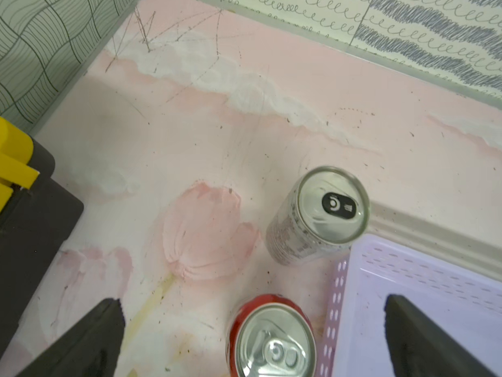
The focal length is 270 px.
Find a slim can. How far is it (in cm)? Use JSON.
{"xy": [270, 348], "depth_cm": 18.1}
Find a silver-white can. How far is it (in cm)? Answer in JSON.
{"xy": [321, 217], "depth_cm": 19.0}
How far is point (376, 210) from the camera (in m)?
0.35
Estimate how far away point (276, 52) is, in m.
0.44
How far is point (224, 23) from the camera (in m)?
0.46
